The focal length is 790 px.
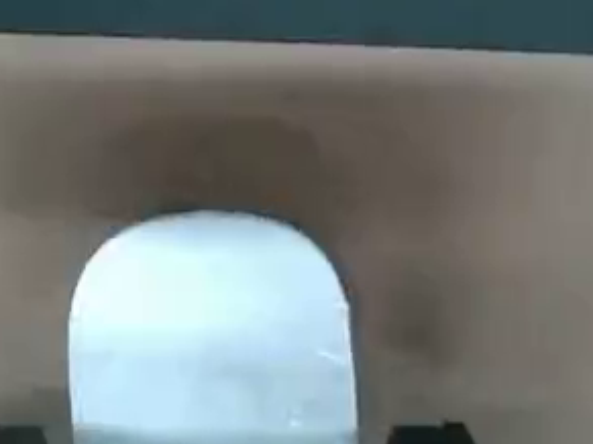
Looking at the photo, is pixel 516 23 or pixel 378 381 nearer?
pixel 516 23

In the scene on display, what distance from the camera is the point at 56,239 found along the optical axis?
169 millimetres

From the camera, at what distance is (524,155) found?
0.516ft

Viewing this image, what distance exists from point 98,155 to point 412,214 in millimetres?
66

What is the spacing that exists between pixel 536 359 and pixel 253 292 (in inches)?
2.52

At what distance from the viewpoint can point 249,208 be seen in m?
0.164

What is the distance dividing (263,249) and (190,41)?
0.044m

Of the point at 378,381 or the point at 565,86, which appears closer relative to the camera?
the point at 565,86

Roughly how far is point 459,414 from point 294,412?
0.041 metres

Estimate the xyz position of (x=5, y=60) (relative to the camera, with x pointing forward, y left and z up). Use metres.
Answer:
(0.158, 0.060, 0.033)

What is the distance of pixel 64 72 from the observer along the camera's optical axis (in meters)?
0.158

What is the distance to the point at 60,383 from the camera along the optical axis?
18.0 cm

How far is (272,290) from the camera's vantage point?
151mm

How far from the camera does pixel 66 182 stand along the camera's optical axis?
0.165 meters

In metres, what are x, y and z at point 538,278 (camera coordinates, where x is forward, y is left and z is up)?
(0.164, -0.050, -0.012)

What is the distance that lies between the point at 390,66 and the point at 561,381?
77mm

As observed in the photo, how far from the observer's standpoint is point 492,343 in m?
0.170

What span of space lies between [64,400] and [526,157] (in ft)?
0.378

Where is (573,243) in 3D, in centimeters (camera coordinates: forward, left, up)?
(16.2, -5.6, -0.4)

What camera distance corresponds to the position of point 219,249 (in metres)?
0.151

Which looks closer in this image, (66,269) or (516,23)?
(516,23)
